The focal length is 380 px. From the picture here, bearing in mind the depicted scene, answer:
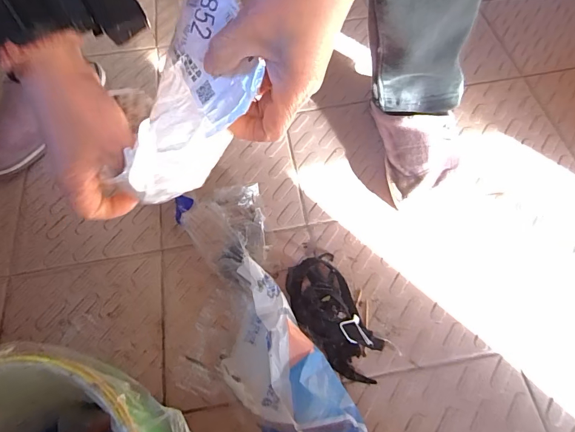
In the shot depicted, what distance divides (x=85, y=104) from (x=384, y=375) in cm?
39.6

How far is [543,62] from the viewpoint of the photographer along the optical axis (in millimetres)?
627

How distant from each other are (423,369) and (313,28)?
1.256ft

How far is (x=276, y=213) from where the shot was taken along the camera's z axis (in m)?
0.527

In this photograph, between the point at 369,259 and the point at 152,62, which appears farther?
the point at 152,62

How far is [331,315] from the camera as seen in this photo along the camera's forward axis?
0.443 metres

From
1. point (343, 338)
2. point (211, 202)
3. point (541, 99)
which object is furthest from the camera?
point (541, 99)

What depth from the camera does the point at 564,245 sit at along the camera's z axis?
49.4cm

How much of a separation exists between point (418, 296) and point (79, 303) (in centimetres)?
43.1

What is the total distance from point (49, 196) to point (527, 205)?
0.676 meters

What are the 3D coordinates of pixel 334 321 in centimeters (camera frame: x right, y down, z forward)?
(5.5, 12.4, 44.1)

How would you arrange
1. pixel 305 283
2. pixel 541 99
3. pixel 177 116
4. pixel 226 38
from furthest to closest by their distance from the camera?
pixel 541 99 → pixel 305 283 → pixel 177 116 → pixel 226 38

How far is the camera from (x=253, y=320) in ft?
1.408

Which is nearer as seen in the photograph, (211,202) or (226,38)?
(226,38)

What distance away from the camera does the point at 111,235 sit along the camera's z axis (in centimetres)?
52.3

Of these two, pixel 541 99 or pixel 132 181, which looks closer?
pixel 132 181

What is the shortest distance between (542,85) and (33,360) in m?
0.750

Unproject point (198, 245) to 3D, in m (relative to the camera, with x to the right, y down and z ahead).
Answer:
(-0.114, 0.038, 0.480)

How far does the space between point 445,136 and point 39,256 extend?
573 mm

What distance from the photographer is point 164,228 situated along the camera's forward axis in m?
0.525

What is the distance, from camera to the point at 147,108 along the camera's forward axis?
0.295m

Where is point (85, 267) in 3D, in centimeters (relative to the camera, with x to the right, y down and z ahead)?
(-27.2, 6.9, 50.6)

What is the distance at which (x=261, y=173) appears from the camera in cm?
56.0
